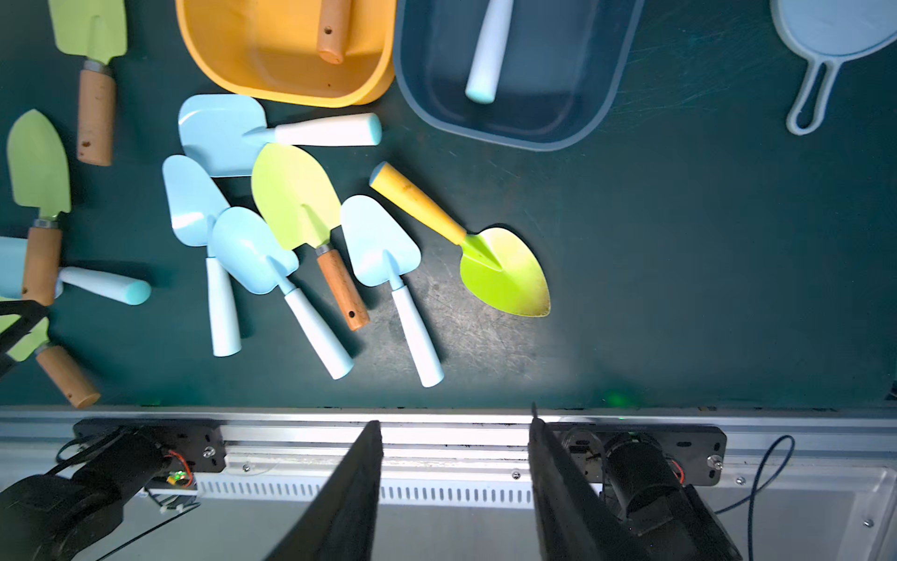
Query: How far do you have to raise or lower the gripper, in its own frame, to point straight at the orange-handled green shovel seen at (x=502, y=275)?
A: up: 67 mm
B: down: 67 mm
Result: B
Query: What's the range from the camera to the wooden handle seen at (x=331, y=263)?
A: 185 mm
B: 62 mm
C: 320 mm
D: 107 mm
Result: C
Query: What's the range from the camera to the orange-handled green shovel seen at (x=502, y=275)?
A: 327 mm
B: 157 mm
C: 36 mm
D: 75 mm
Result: A
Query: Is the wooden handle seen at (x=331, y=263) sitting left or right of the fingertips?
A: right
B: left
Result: B
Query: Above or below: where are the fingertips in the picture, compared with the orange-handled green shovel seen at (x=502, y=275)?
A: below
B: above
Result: A
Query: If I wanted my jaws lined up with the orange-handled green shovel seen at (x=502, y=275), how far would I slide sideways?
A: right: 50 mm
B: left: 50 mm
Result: A
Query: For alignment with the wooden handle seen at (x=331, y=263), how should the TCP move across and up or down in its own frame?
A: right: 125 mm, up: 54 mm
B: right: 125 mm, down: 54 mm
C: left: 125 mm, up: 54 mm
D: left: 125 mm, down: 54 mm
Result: D
